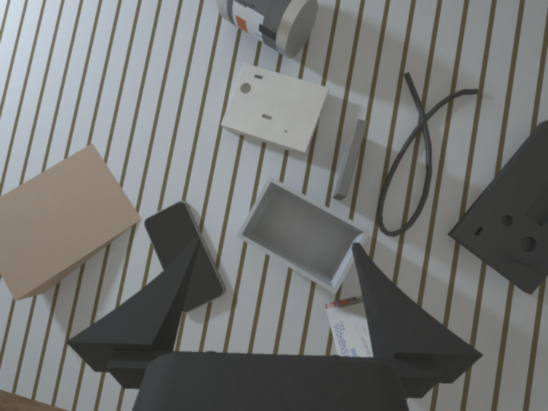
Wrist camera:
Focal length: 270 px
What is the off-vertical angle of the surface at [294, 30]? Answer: 1 deg
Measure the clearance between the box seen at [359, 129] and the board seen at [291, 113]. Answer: 4.6 cm
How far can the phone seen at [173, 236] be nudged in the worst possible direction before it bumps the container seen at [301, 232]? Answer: 5.8 cm
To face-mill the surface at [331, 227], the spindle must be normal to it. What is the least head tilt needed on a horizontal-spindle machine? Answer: 90 deg
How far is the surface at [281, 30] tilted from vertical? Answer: 41 deg
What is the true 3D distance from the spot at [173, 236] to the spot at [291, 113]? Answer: 22.9 cm
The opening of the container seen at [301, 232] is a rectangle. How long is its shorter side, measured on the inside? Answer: 6.8 cm
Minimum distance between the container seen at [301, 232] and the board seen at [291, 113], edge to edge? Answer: 4.9 cm
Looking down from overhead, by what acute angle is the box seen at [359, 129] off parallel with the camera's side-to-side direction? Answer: 74 deg
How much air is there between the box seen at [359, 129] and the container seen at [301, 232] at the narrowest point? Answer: 1.9 cm
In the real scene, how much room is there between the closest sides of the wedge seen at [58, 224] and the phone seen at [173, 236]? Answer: 0.9 cm
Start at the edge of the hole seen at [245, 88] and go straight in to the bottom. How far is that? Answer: 0.8 cm
